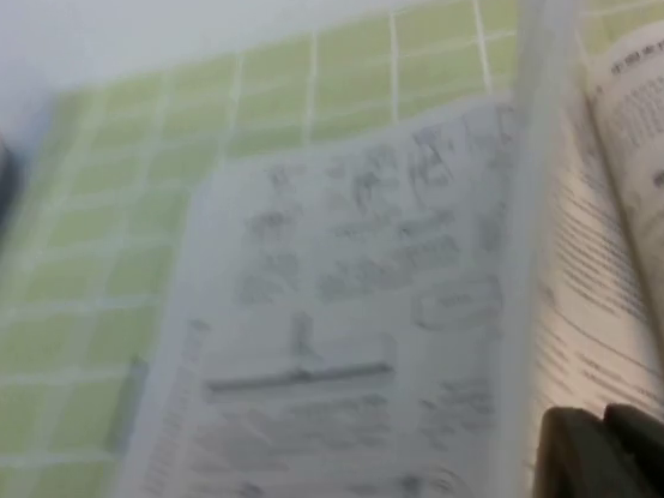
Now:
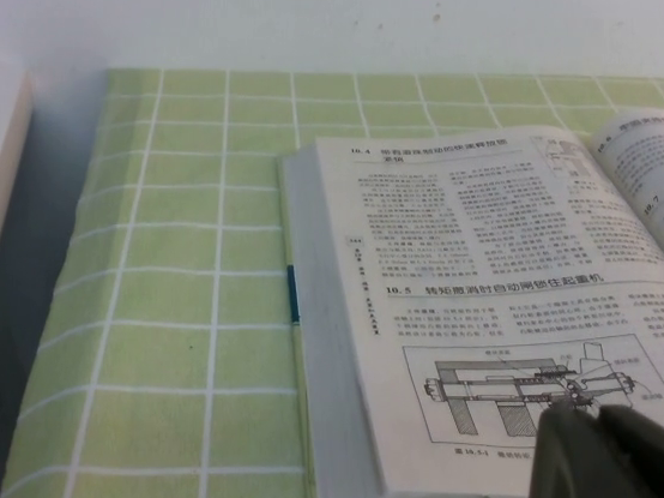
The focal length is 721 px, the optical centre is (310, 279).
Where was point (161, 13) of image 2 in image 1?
[74, 28]
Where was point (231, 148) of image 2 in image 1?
[143, 184]
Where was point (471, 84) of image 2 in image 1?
[466, 12]
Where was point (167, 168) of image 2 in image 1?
[67, 228]
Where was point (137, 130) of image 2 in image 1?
[55, 178]
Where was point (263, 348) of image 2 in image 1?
[82, 491]
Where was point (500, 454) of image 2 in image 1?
out of view
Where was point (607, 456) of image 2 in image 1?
on the gripper
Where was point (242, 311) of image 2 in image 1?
[78, 434]
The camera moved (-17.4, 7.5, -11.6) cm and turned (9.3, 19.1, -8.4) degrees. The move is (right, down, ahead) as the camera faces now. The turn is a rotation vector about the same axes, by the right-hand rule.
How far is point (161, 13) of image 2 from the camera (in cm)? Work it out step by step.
Match in image 1: (74, 28)
Lens distortion: small
Without the rotation = (74, 28) rotated by (-9.3, -19.1, 8.4) degrees = (-176, 68)
Disparity in x = -176 - 161 = -337 px
Pixels from centre = -176 - 310 = -486 px
Depth = (focal length * move right - pixels from centre * move ahead) / disparity = (721 * (-17.4) - (-486) * (-11.6)) / (-337) = (-12545.4 - 5637.6) / (-337) = -18183 / (-337) = 54.0 cm
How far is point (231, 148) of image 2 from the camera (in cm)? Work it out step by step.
Match in image 1: (143, 184)
Lens distortion: small
Without the rotation = (143, 184) rotated by (-9.3, -19.1, 8.4) degrees = (-129, 251)
Disparity in x = -129 - 231 = -360 px
Pixels from centre = -129 - 310 = -439 px
Depth = (focal length * move right - pixels from centre * move ahead) / disparity = (721 * (-17.4) - (-439) * (-11.6)) / (-360) = (-12545.4 - 5092.4) / (-360) = -17637.8 / (-360) = 49.0 cm
